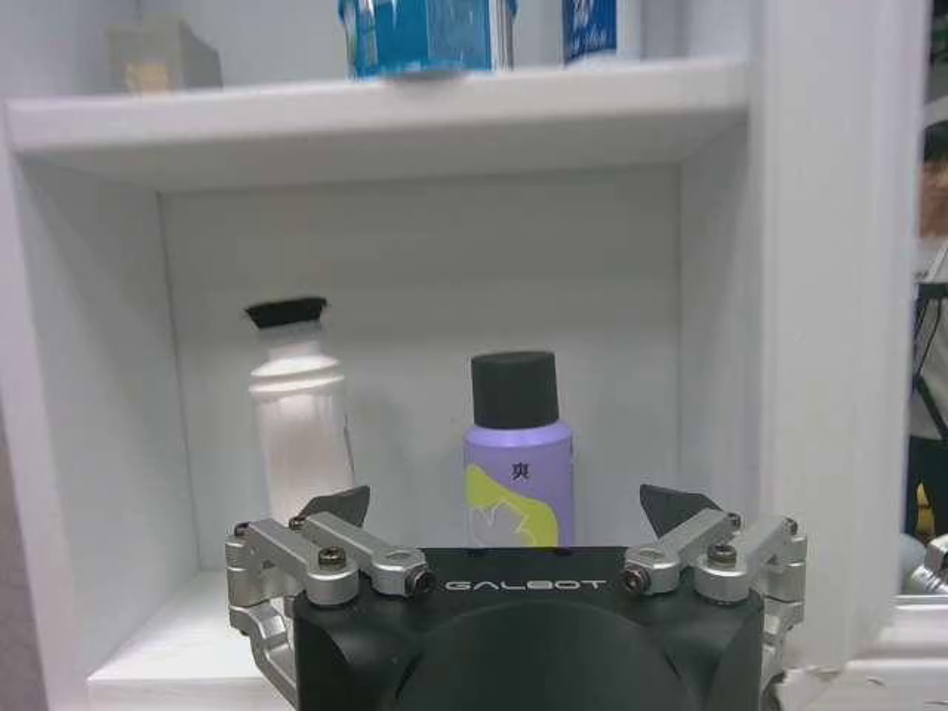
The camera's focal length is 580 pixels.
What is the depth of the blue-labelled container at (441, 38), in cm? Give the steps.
Physical size ≈ 6.0 cm
Edge pixels: (347, 38), (511, 38)
Size in pixels = 511 - 347 = 164 px
Distance from the camera = focal length · physical size / size in pixels = 580 · 6.0 / 164 = 21.2 cm
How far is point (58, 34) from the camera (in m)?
0.219
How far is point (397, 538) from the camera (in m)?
0.293
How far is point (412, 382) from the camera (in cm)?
28.4
